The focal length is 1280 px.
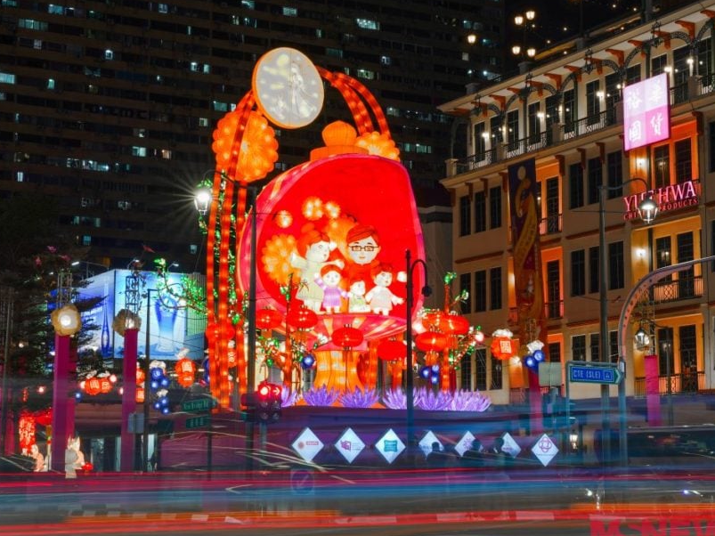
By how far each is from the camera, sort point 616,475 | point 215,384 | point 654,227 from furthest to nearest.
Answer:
1. point 654,227
2. point 215,384
3. point 616,475

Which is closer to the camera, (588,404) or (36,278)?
(588,404)

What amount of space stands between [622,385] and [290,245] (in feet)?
55.5

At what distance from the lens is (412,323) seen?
45311mm

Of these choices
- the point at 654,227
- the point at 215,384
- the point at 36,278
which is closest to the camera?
the point at 215,384

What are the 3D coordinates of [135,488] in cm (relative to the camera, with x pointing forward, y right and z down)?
(3557, -619, 615)

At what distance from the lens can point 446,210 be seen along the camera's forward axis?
223 feet

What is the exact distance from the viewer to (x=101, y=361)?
226ft

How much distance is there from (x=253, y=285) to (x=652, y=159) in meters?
22.8

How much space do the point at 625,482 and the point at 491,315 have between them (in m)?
32.5

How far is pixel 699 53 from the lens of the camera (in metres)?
51.1

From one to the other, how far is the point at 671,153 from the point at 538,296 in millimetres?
7862

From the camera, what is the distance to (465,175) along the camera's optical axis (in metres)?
62.7

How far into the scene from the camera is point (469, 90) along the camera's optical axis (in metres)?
64.3

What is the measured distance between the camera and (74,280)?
74.4 metres

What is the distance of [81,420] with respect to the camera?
247 ft

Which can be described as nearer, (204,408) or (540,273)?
(204,408)

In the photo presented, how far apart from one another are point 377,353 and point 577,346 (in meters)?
14.2

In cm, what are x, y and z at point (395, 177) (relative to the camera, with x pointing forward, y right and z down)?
(4682, 140, -331)

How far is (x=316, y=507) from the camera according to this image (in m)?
27.6

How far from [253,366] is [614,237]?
23.6m

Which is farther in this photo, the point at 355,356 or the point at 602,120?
the point at 602,120

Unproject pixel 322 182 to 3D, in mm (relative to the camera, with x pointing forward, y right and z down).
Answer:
(45820, -1246, -3081)
